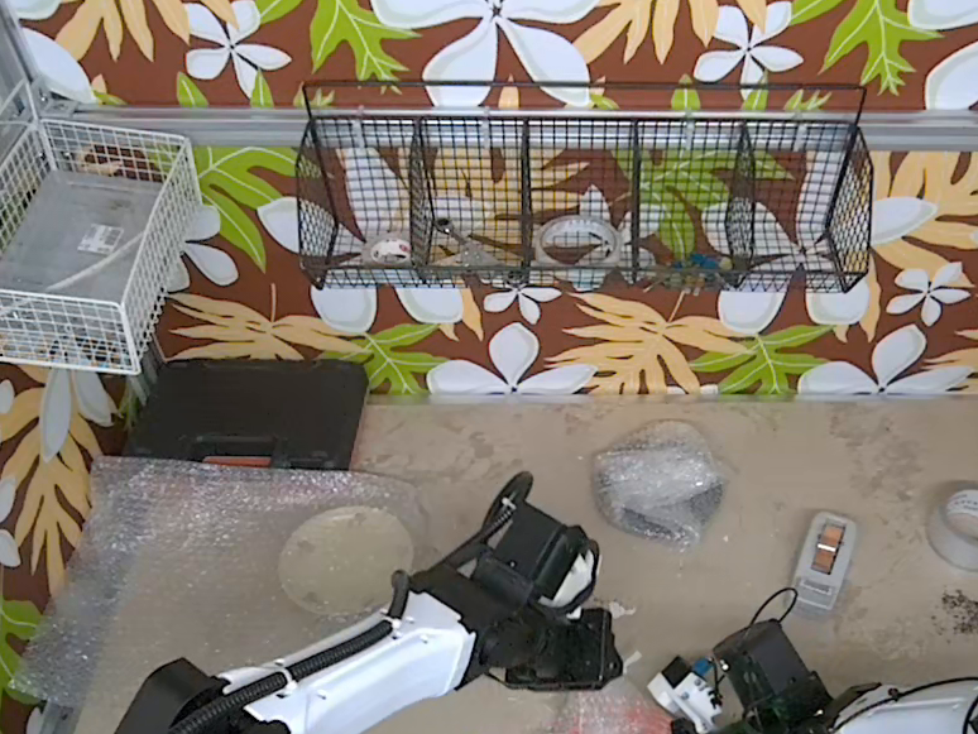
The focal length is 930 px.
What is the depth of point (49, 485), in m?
1.01
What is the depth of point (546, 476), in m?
1.15
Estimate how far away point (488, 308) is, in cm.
115.8
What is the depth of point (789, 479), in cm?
113.8
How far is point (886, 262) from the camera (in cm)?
110.4
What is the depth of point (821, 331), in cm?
118.7
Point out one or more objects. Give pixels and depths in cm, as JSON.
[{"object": "black plastic case", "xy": [276, 412], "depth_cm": 121.0}]
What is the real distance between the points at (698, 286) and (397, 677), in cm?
55.6
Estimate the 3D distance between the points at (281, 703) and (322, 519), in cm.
60.2
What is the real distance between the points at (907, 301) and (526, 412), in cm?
50.1
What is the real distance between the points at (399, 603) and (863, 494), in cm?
71.8
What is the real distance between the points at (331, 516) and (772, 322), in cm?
59.7
